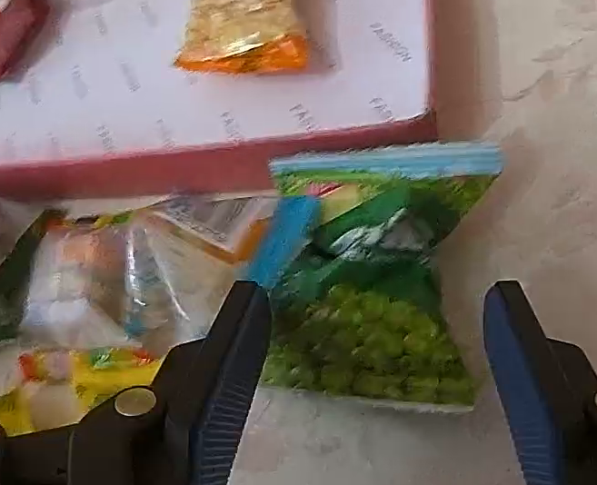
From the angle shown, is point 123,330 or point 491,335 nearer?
point 491,335

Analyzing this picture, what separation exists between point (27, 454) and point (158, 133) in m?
0.143

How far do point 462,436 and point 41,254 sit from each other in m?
0.133

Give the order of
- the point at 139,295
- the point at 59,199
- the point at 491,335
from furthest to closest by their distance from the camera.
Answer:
the point at 59,199 → the point at 139,295 → the point at 491,335

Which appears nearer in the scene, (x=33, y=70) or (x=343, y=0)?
(x=343, y=0)

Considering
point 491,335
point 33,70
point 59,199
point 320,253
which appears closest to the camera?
point 491,335

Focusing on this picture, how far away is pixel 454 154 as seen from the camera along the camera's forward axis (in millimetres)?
127

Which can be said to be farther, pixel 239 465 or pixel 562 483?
pixel 239 465

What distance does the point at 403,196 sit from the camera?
0.418ft

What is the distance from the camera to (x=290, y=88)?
19.0cm

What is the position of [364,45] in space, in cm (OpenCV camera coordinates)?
(2.3, -7.0, 19.0)

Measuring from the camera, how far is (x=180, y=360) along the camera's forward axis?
96 millimetres

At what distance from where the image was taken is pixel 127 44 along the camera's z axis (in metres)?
0.224

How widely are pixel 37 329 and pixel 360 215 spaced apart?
10.4 cm

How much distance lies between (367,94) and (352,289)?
0.082m

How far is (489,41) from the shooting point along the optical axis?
0.588 feet

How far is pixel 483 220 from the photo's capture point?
15.3 centimetres

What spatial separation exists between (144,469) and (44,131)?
18.3 cm

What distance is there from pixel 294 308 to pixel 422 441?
0.047 metres

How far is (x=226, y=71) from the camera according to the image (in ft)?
0.605

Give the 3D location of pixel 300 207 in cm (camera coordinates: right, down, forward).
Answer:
(0.0, -0.9, 13.9)

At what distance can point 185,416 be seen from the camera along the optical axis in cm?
8.1

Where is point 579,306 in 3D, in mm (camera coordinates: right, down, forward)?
(73, 19, 134)
